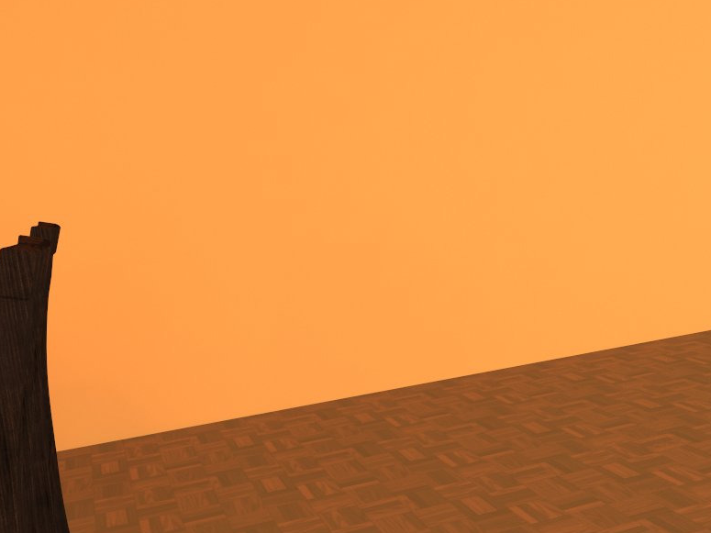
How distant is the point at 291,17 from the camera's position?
2879 mm

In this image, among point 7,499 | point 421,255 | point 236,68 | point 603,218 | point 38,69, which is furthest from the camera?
point 603,218

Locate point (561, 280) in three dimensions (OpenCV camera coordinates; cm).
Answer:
(84, 6, 333)

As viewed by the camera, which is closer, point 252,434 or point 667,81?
point 252,434

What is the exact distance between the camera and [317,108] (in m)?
2.94

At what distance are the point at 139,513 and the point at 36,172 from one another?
1.17 meters

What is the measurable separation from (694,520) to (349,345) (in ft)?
4.87

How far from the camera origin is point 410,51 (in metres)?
3.03

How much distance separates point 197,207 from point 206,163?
16 centimetres

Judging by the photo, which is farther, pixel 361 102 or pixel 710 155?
pixel 710 155

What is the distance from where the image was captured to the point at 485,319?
3229 mm

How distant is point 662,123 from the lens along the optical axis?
11.2 feet

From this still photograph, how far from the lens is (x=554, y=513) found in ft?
6.30

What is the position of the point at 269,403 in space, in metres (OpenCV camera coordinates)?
(-0.31, 0.50, 2.97)

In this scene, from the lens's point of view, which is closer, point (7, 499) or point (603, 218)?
point (7, 499)

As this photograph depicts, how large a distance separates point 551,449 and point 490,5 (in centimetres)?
173

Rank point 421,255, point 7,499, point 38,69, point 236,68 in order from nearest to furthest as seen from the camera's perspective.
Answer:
point 7,499
point 38,69
point 236,68
point 421,255

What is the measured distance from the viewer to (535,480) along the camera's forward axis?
2.13 metres

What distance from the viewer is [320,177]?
9.72ft

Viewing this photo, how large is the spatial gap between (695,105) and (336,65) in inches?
63.9

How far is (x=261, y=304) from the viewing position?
9.61 ft

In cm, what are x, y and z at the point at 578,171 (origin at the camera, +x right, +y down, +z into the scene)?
(91, -39, 331)

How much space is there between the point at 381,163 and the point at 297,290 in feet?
1.85
